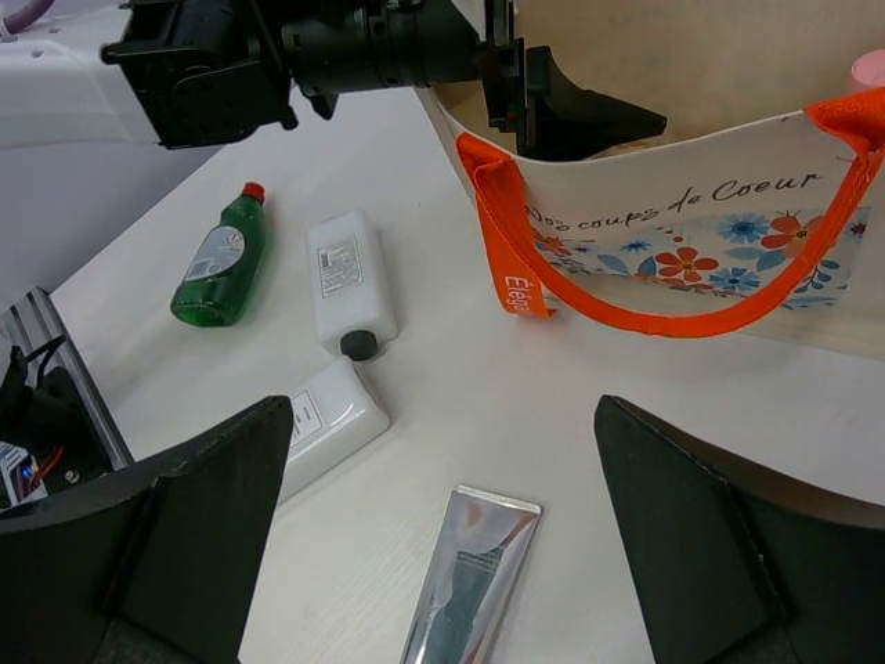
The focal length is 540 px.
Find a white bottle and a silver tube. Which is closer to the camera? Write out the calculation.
White bottle: pixel (354, 318), depth ≈ 52.9 cm
Silver tube: pixel (487, 533), depth ≈ 43.0 cm
Comparison: 43.0 < 52.9
Closer: silver tube
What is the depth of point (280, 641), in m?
0.44
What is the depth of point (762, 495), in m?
0.08
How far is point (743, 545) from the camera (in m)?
0.08
